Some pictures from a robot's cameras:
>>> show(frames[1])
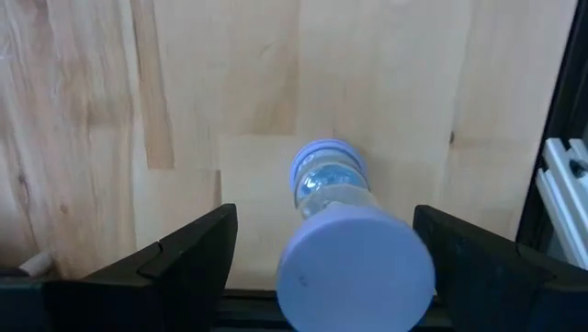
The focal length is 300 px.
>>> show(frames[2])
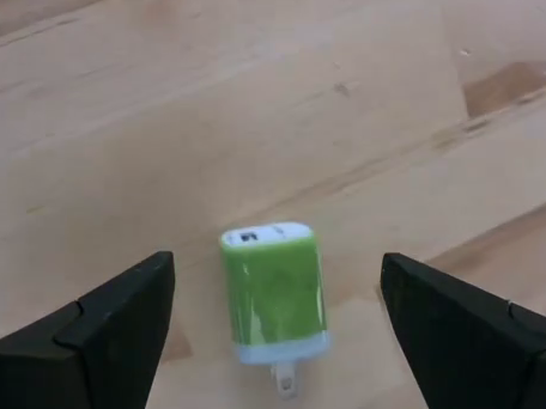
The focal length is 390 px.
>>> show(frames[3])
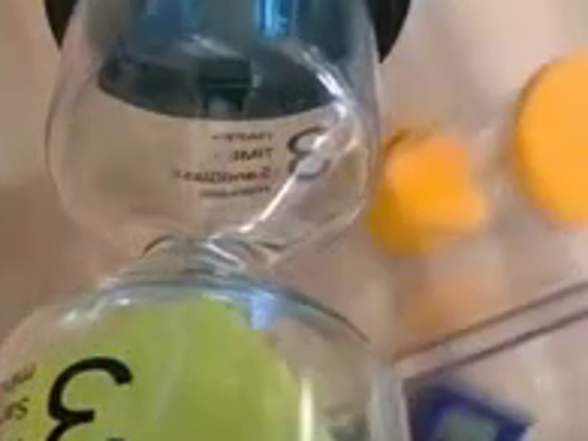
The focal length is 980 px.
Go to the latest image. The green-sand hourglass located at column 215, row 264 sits 8.9 cm from the camera.
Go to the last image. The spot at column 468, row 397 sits 34.6 cm from the camera.
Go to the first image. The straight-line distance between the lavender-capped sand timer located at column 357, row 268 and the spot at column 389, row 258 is 0.9 cm.
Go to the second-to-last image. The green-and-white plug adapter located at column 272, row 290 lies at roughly 10.7 cm from the camera.
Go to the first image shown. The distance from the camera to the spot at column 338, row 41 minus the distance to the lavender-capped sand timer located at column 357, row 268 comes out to 7.6 cm.
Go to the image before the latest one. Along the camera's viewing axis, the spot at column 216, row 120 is 12.5 cm out.
